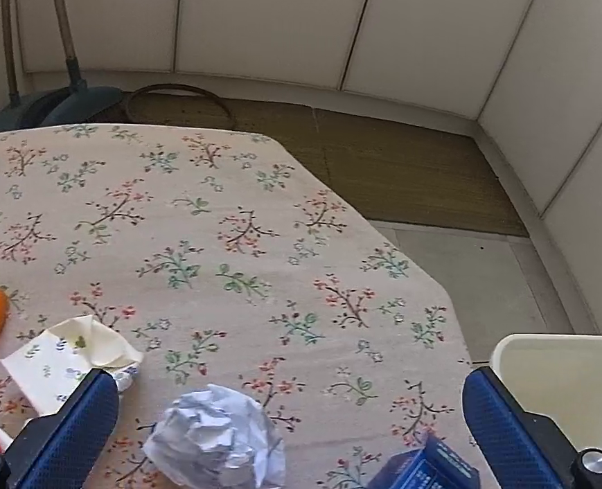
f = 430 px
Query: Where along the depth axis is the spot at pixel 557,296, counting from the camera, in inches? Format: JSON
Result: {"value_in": 32.5}
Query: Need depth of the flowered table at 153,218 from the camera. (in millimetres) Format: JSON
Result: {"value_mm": 372}
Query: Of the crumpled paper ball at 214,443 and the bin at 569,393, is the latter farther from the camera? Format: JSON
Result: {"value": true}
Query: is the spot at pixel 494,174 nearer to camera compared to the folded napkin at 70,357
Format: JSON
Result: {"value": false}
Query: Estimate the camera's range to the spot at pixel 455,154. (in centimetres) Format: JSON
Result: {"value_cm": 110.5}
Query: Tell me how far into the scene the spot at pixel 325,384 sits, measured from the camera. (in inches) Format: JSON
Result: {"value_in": 12.1}
